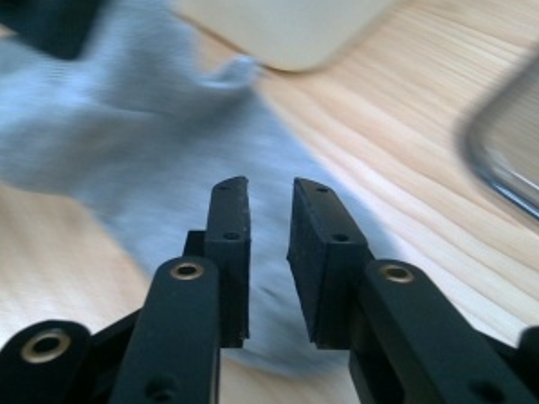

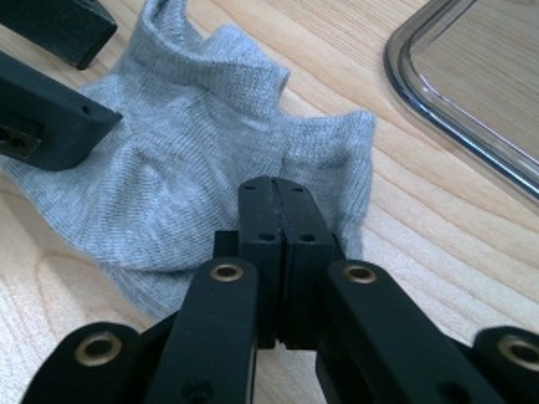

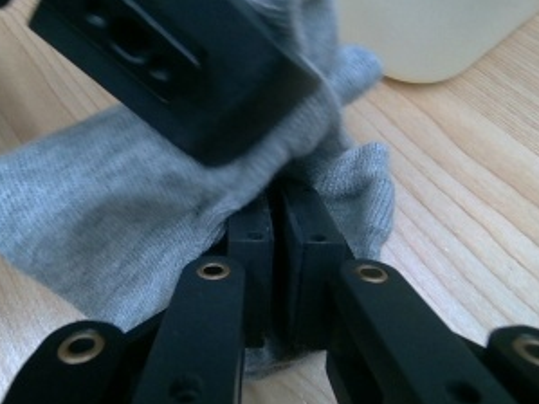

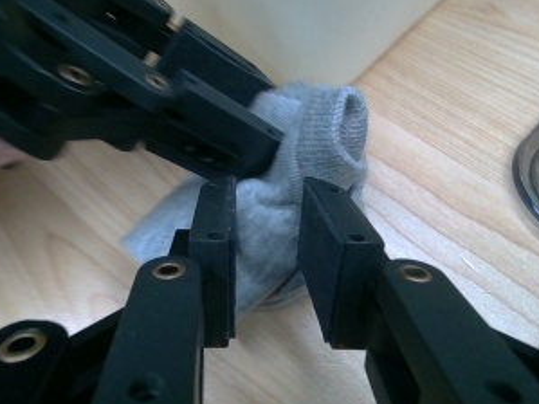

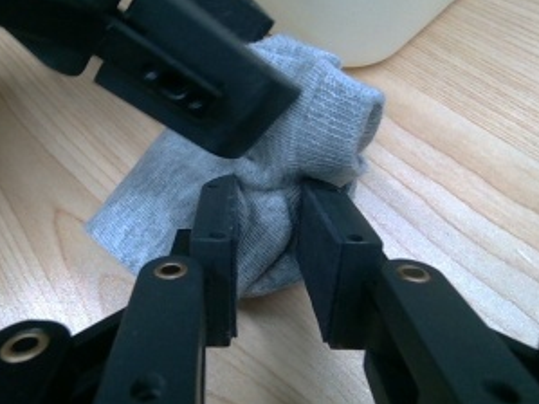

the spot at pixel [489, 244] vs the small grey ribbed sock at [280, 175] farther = spot at pixel [489, 244]
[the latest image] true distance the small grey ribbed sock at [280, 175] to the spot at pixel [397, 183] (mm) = 57
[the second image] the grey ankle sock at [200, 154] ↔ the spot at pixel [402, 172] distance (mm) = 72
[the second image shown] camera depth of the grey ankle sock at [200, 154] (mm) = 102
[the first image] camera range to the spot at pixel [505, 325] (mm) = 138
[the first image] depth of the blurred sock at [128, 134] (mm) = 127
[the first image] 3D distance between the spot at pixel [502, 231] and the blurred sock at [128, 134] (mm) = 142
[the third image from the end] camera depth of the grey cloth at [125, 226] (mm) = 79
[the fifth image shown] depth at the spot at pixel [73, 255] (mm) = 120
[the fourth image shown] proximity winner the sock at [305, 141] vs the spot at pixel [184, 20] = sock at [305, 141]
